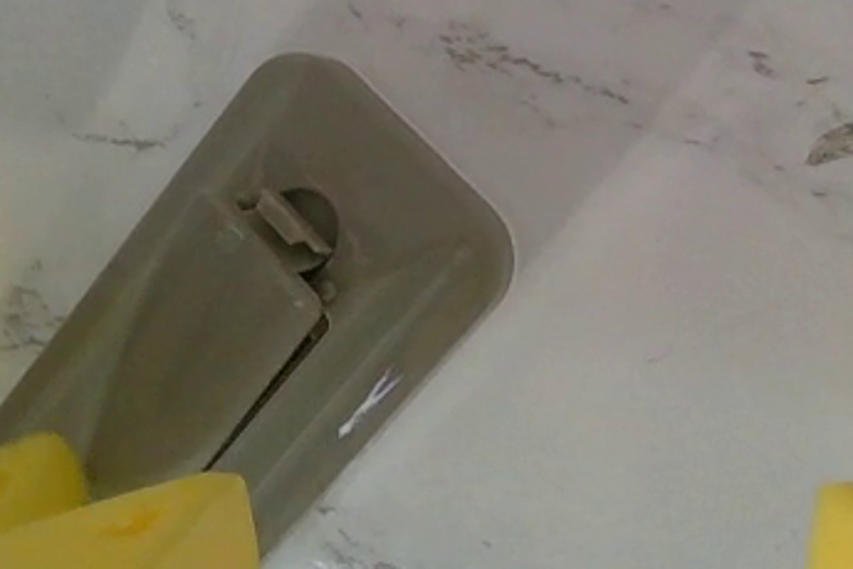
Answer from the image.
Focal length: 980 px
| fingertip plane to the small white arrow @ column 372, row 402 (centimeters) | 3.6 |
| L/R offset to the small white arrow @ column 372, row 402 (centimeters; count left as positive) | +2.2 |
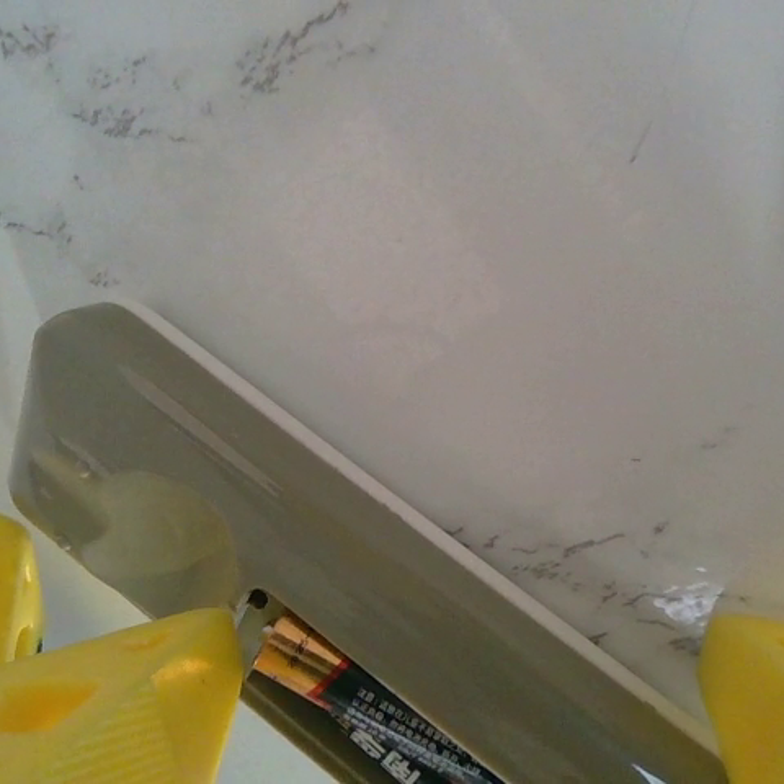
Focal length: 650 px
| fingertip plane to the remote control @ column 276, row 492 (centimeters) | 0.9 |
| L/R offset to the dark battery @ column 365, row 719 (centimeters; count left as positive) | +1.6 |
